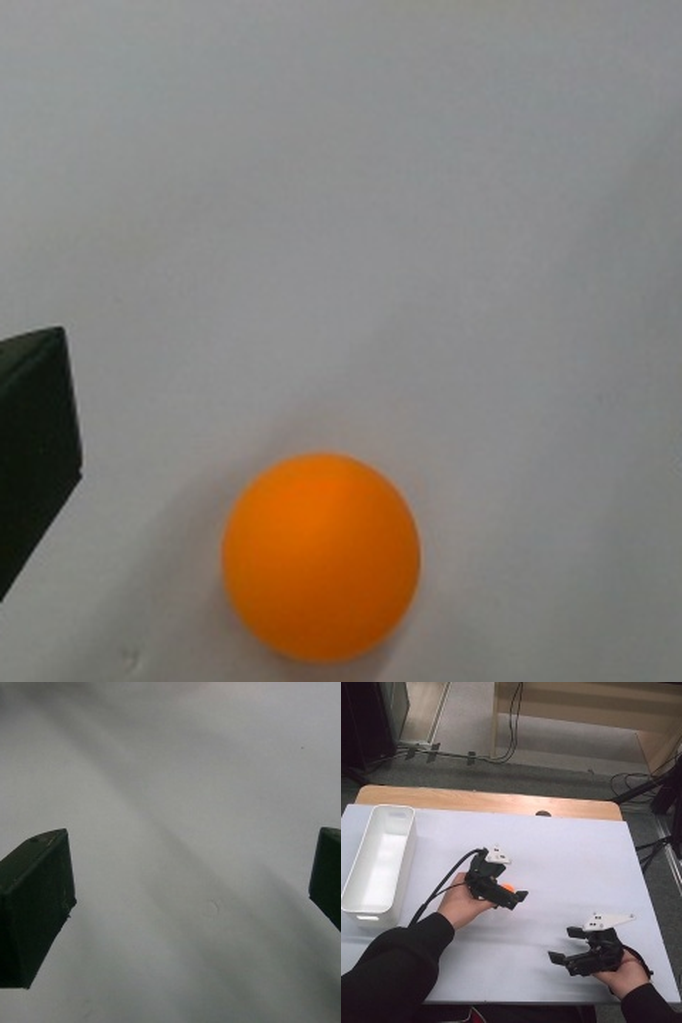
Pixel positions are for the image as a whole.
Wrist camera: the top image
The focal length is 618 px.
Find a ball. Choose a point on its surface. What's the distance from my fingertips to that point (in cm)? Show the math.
Where the fingertips would meet: pixel (371, 376), depth ~ 11.2 cm
Ball: pixel (322, 555), depth ~ 11.0 cm
Ahead = object depth - fingertip depth = 11.0 - 11.2 = -0.2 cm
Right of the fingertips ~ -0.9 cm
Down from the fingertips ~ 3.2 cm
Distance = sqrt(ahead**2 + right**2 + down**2) = sqrt((-0.2)**2 + (-0.9)**2 + 3.2**2) = 3.3 cm
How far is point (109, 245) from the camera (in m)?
0.183
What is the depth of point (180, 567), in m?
0.138
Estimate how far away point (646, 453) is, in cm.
16.7
